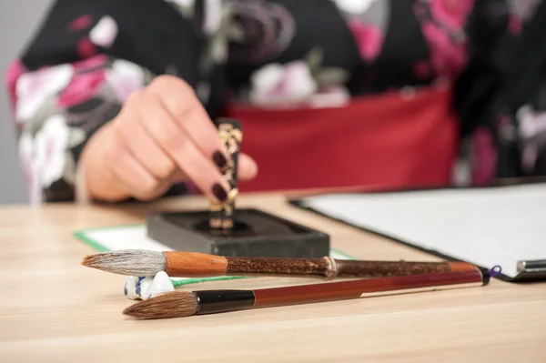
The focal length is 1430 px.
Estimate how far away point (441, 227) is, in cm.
109.0
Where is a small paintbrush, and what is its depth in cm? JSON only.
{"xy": [257, 266], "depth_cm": 87.7}
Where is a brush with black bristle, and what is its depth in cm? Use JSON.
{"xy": [298, 294], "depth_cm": 85.5}
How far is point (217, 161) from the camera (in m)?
1.017
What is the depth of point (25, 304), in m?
0.861
